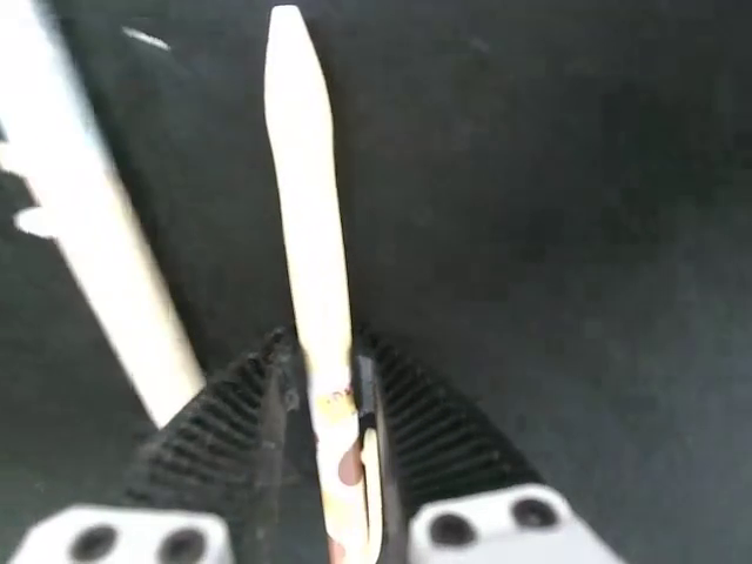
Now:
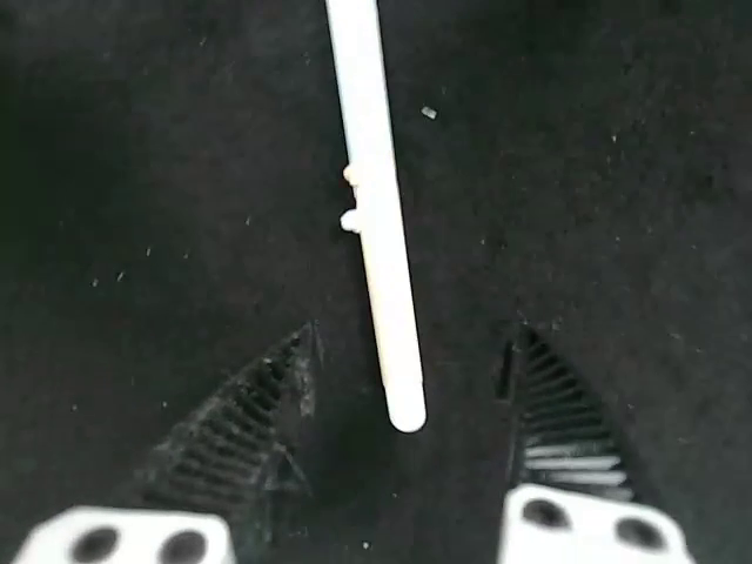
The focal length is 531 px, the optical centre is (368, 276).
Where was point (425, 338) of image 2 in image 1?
[212, 361]
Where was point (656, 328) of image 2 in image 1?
[538, 324]
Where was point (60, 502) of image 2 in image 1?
out of view
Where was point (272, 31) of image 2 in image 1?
out of view
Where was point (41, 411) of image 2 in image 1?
out of view
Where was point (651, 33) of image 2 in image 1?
out of view
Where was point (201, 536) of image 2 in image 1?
on the gripper
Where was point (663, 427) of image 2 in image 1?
[560, 442]
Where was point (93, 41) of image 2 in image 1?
out of view
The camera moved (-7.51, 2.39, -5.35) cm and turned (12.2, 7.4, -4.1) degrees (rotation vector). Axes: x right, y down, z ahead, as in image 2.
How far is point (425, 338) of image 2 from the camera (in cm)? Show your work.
Same point in image 1: (212, 361)
Lens distortion: small
Without the rotation = (212, 361) rotated by (-12.2, -7.4, 4.1) degrees = (111, 475)
Parallax in x = 111 - 425 = -314 px
Pixels from centre = 111 - 368 = -257 px
Depth = (focal length * move right - pixels from centre * move ahead) / parallax = (531 * (-7.51) - (-257) * (-5.35)) / (-314) = (-3987.81 - 1374.95) / (-314) = -5362.76 / (-314) = 17.1 cm
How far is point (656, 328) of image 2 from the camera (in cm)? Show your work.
Same point in image 1: (538, 324)
Lens distortion: small
Without the rotation = (538, 324) rotated by (-12.2, -7.4, 4.1) degrees = (463, 449)
Parallax in x = 463 - 656 = -193 px
Pixels from centre = 463 - 368 = 95 px
Depth = (focal length * move right - pixels from centre * move ahead) / parallax = (531 * (-7.51) - 95 * (-5.35)) / (-193) = (-3987.81 - (-508.25)) / (-193) = -3479.56 / (-193) = 18.0 cm
